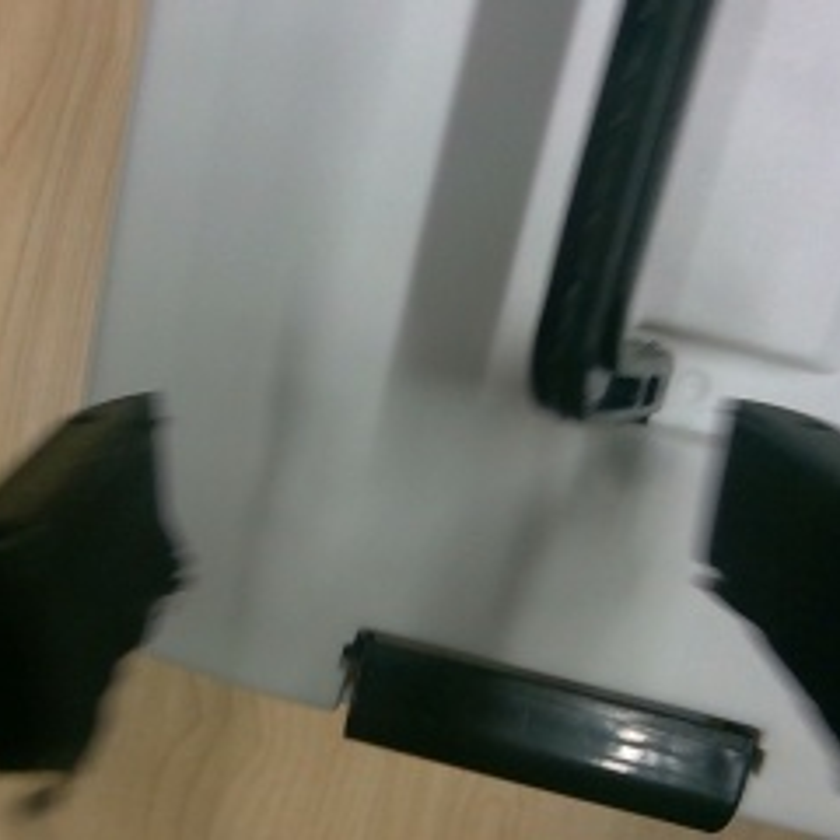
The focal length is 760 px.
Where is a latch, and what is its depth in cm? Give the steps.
Pixel: (544, 726)
Endpoints: (343, 680), (746, 783)
Size in pixels = √((746 − 343)² + (783 − 680)²) = 416 px
True size ≈ 6.9 cm
Distance from the camera = focal length × true size / size in pixels = 760 × 6.9 / 416 = 12.6 cm
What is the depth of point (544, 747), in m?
0.126
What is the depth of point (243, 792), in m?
0.305
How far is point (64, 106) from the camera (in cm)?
25.7
